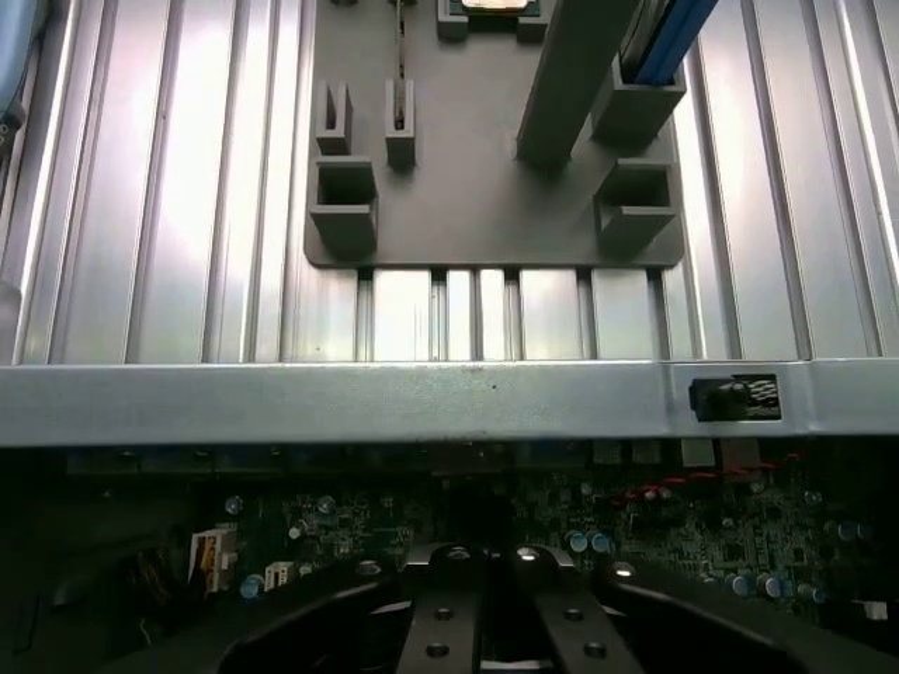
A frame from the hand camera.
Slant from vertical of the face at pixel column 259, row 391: 87°
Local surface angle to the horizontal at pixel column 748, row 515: 0°
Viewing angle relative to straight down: 15°
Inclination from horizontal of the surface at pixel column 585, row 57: 84°
